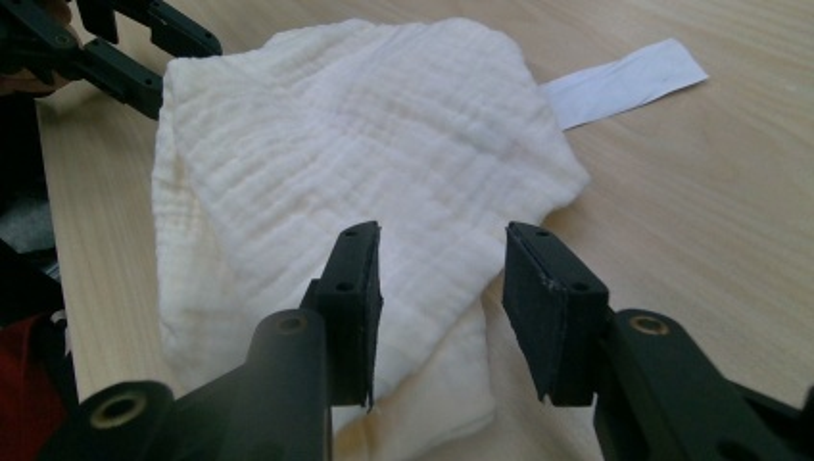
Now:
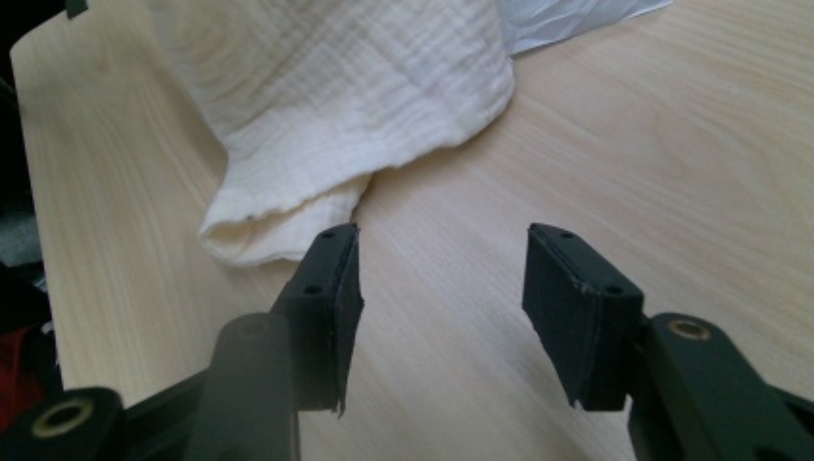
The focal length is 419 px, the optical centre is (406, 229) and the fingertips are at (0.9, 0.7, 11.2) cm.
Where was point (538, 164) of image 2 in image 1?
[576, 163]
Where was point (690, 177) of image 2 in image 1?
[742, 181]
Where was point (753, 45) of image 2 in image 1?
[812, 39]
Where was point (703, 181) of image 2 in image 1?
[757, 185]
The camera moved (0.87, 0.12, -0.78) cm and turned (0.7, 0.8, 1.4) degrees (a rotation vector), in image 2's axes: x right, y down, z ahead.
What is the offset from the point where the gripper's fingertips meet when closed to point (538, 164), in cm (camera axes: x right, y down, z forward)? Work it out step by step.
In image 1: (576, 163)
Lens distortion: small
With the camera's turn undone = (576, 163) rotated by (-0.7, -0.8, -1.4) degrees = (567, 165)
Parallax in x = 567 − 538 = 29 px
Pixels from centre = 567 − 406 = 161 px
Depth = (focal length × move right − pixels from centre × move ahead) / parallax = (419 × 0.87 − 161 × (-0.78)) / 29 = (364.53 − (-125.58)) / 29 = 490.11 / 29 = 16.9 cm
Right of the camera = (x − centre x) × depth / focal length = (538 − 406) × 16.9 / 419 = 5.3 cm
Down from the camera = (y − centre y) × depth / focal length = (164 − 229) × 16.9 / 419 = -2.6 cm
From the fingertips = (right, down, depth) − fingertips = (5.3, -2.6, 16.9) − (0.9, 0.7, 11.2) = (4.4, -3.3, 5.7) cm
Between the fingers? no
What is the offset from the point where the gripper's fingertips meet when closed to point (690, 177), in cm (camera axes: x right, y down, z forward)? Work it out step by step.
In image 1: (742, 181)
Lens distortion: small
With the camera's turn undone = (742, 181) rotated by (-0.7, -0.8, -1.4) degrees = (731, 179)
Parallax in x = 731 − 690 = 41 px
Pixels from centre = 731 − 406 = 325 px
Depth = (focal length × move right − pixels from centre × move ahead) / parallax = (419 × 0.87 − 325 × (-0.78)) / 41 = (364.53 − (-253.5)) / 41 = 618.03 / 41 = 15.1 cm
Right of the camera = (x − centre x) × depth / focal length = (690 − 406) × 15.1 / 419 = 10.2 cm
Down from the camera = (y − centre y) × depth / focal length = (177 − 229) × 15.1 / 419 = -1.9 cm
From the fingertips = (right, down, depth) − fingertips = (10.2, -1.9, 15.1) − (0.9, 0.7, 11.2) = (9.3, -2.6, 3.9) cm
Between the fingers? no
